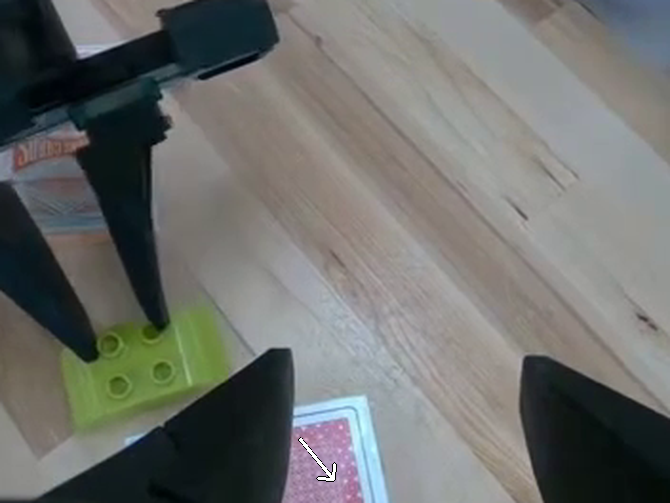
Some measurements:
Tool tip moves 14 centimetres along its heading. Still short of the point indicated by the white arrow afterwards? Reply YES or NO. NO
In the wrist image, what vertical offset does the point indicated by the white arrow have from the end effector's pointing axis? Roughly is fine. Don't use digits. down ten centimetres
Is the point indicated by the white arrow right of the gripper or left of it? left
